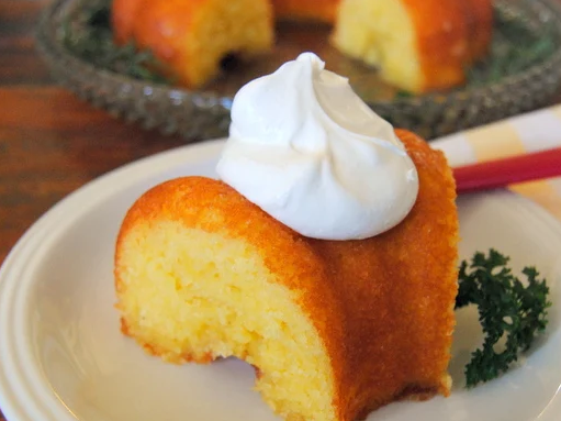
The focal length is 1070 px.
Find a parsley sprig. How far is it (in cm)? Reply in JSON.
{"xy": [501, 311], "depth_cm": 31.4}
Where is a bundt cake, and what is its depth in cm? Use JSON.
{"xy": [295, 296], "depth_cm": 28.5}
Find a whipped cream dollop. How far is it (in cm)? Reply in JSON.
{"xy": [317, 154], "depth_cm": 29.1}
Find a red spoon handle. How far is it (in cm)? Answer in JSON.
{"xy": [535, 165], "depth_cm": 37.0}
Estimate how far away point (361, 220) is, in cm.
29.0
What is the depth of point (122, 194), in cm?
35.7
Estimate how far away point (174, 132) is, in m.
0.45
